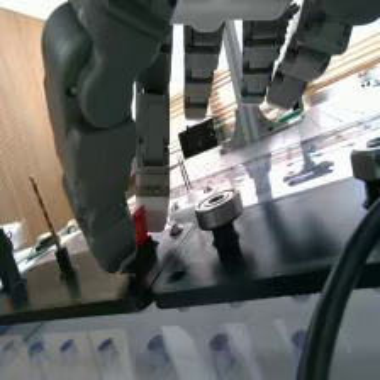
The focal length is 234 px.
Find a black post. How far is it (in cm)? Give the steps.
Pixel: (228, 241)
Endpoints: (214, 247), (238, 243)
Size in the image = √((238 − 214)² + (247 − 243)²) = 24 px
Actual size ≈ 1.1 cm
Distance from the camera = focal length × actual size ÷ size in the image = 234 × 1.1 ÷ 24 = 10.7 cm
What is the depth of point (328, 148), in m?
0.213
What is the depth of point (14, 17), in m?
2.208
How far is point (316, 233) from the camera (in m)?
0.091
